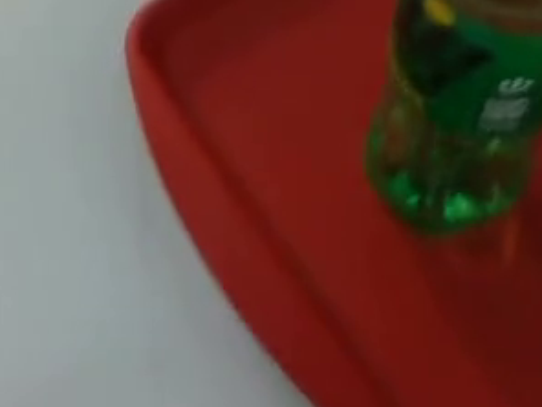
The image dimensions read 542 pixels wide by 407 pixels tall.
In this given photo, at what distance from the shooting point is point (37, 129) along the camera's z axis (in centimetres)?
45.7

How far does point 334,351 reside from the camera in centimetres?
41.6

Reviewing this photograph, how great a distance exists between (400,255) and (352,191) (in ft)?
0.105

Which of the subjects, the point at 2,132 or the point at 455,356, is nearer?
the point at 455,356

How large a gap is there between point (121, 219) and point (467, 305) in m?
0.138

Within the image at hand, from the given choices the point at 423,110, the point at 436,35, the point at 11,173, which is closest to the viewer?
the point at 436,35

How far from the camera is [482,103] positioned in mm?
333

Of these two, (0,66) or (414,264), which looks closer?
(414,264)

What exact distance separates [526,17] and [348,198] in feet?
0.534

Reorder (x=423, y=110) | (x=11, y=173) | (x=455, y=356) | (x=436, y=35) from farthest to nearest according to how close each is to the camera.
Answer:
(x=11, y=173) → (x=455, y=356) → (x=423, y=110) → (x=436, y=35)

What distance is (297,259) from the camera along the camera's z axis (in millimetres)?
434

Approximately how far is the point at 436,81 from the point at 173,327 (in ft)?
0.500

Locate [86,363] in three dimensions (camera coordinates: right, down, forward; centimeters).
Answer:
(-7.0, 6.1, 42.1)

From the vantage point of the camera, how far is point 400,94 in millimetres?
368

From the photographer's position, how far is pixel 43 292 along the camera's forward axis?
16.99 inches

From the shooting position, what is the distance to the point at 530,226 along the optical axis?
44.0cm

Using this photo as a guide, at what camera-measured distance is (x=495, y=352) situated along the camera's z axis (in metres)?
0.421

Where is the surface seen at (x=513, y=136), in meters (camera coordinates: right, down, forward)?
(0.075, -0.021, 0.355)

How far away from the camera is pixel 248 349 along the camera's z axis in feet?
1.391

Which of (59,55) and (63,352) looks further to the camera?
(59,55)

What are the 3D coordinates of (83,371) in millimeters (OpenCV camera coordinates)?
(-71, 64, 420)

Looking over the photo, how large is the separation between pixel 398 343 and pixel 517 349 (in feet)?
0.142

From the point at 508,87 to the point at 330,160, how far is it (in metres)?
0.136
